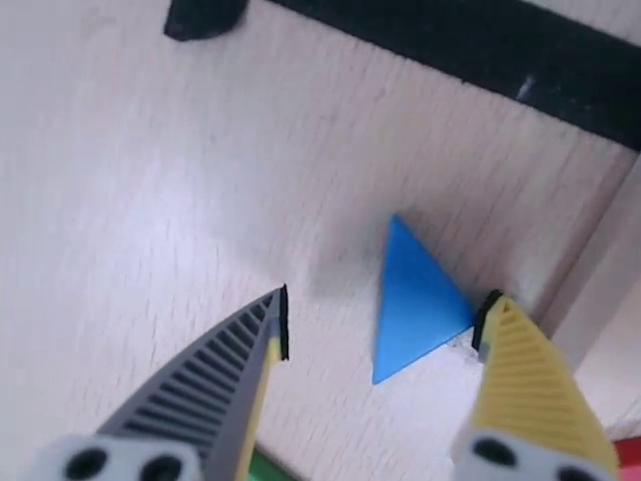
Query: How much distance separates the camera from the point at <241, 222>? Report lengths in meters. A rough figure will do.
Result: Depth: 0.12 m.
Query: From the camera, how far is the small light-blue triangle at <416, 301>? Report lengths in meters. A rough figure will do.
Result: It's roughly 0.12 m from the lens.
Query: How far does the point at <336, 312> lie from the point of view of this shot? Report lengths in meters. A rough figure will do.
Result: Depth: 0.12 m.
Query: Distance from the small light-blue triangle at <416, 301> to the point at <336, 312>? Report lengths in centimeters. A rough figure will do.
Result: Roughly 2 cm.
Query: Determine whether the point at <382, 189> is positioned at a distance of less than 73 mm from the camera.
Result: No
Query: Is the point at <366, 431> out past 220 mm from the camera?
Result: No
